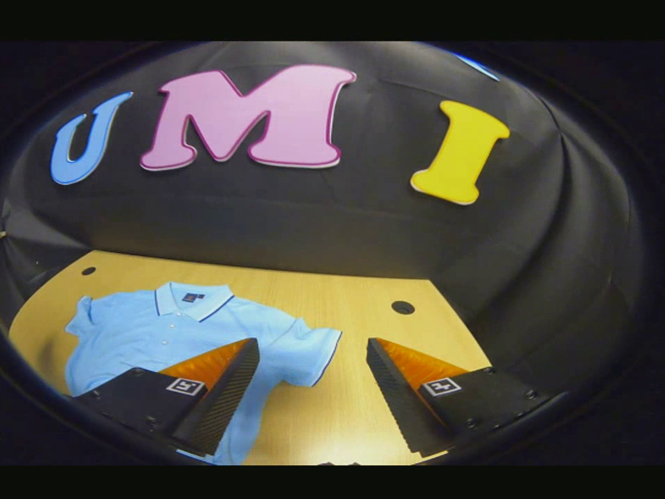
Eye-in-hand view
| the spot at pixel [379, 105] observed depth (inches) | 11.9 |
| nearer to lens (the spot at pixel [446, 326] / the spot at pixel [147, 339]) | spot at pixel [147, 339] |
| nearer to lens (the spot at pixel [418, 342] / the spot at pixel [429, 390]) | spot at pixel [429, 390] |
